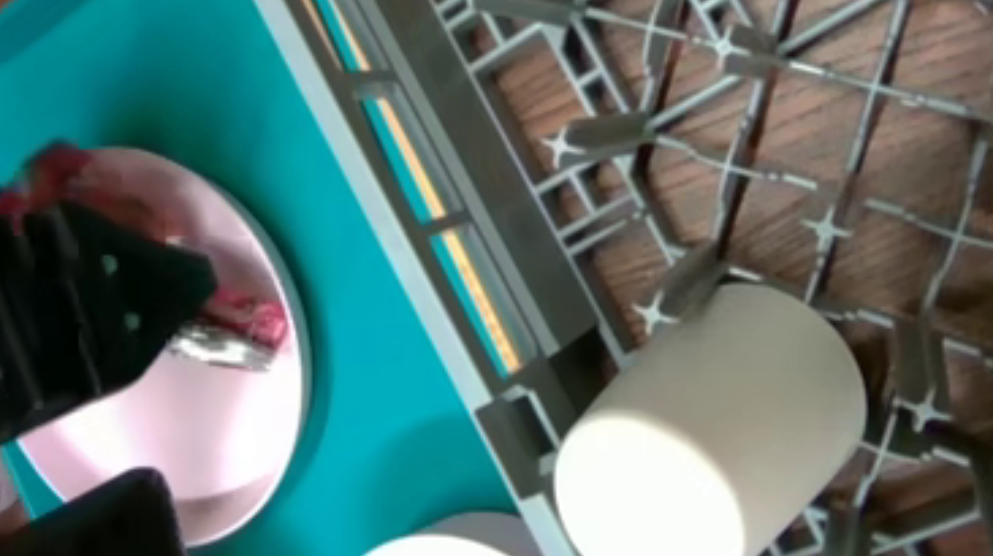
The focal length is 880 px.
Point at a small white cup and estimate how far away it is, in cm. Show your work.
Position in the image: (712, 435)
Edge pixels: (626, 366), (791, 523)
Size in pixels = sqrt((791 - 626)**2 + (523 - 366)**2) = 228 px
Real size ~ 6.3 cm
Depth = focal length * real size / size in pixels = 880 * 6.3 / 228 = 24.3 cm
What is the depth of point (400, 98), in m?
0.29
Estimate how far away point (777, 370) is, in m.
0.25
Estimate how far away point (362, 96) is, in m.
0.27
